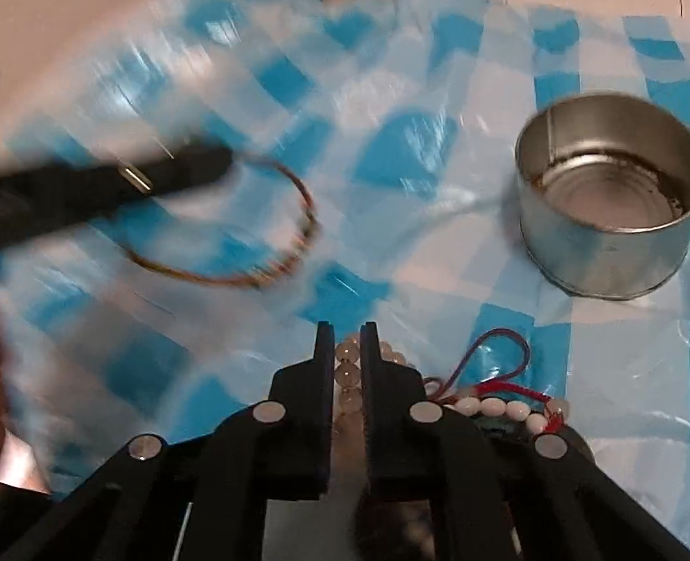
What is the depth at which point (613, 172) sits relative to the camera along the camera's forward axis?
18.0 cm

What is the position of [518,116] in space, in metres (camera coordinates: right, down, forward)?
(0.109, -0.100, 0.218)

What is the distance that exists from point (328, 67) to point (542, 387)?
0.385 m

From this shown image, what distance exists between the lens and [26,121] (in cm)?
29.1

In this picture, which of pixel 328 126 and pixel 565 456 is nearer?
pixel 565 456

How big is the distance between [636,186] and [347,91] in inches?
8.52

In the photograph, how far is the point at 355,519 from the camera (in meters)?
0.137

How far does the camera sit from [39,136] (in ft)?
0.955

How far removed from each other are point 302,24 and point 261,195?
0.790ft

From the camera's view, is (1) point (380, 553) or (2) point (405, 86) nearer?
(1) point (380, 553)

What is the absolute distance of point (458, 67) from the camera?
22.9cm

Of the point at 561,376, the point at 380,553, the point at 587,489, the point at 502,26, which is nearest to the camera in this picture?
the point at 587,489

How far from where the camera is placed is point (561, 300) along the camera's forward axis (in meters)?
0.168

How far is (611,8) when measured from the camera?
0.307 meters

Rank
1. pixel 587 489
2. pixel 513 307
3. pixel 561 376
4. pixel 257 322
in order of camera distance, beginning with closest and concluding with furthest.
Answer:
1. pixel 587 489
2. pixel 561 376
3. pixel 513 307
4. pixel 257 322

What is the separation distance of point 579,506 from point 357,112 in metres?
0.277

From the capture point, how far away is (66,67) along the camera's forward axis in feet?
1.029

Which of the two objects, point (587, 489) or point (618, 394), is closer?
point (587, 489)

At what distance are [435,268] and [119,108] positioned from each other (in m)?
0.320

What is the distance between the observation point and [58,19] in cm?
44.5

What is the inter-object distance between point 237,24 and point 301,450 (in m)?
0.420

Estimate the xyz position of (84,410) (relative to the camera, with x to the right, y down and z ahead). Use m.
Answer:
(-0.168, 0.089, 0.211)

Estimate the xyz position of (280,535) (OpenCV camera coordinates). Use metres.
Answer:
(-0.026, 0.105, 0.138)
